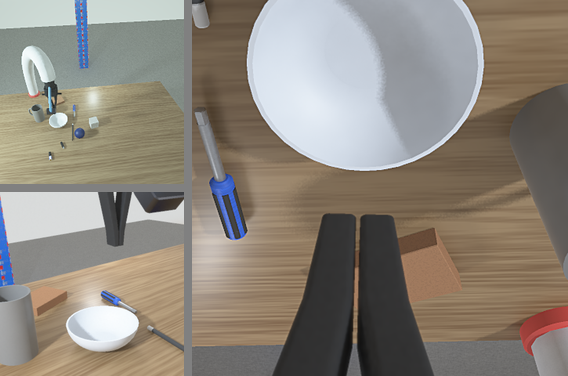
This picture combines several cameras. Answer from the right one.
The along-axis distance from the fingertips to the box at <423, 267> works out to 0.169m.
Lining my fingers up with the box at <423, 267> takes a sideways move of 0.052m to the right.
